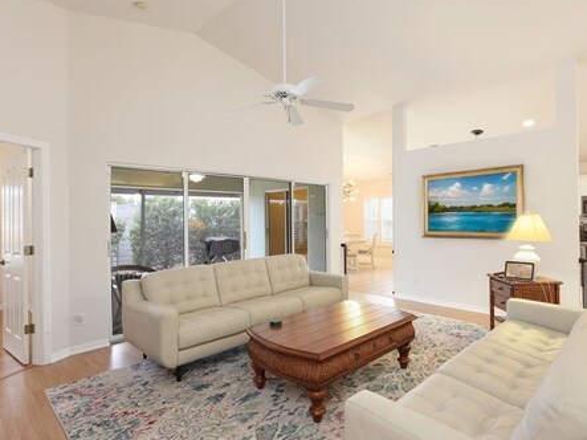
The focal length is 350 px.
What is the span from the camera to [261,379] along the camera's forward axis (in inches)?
110

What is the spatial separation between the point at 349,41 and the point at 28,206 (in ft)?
12.7

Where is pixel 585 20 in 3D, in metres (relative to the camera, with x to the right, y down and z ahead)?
(2.80, -1.91, 3.05)

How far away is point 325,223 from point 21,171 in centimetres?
429

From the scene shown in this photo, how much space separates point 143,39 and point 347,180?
269 inches

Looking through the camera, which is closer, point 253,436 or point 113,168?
point 253,436

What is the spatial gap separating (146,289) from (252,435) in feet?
5.81

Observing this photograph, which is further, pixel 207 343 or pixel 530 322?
pixel 207 343

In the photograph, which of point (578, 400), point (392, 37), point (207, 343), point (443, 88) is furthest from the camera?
point (443, 88)

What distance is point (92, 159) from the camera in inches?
157

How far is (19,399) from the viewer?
9.54 ft

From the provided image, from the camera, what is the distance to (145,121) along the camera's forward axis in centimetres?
434

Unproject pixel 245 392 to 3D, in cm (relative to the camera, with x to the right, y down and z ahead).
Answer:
(-34, 132, 275)

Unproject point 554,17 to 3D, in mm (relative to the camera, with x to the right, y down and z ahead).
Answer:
(2533, -1957, 3108)

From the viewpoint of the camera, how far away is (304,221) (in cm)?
625

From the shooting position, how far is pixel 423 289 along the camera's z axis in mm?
5255

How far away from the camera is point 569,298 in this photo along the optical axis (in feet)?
12.5

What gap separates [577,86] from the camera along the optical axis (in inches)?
144

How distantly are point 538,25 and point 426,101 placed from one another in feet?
6.34

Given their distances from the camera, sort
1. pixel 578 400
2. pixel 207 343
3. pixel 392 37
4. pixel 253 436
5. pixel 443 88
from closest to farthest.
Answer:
pixel 578 400, pixel 253 436, pixel 207 343, pixel 392 37, pixel 443 88

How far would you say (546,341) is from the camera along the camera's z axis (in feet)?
7.47

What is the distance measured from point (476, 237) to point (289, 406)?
135 inches

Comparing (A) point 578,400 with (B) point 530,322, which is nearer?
(A) point 578,400
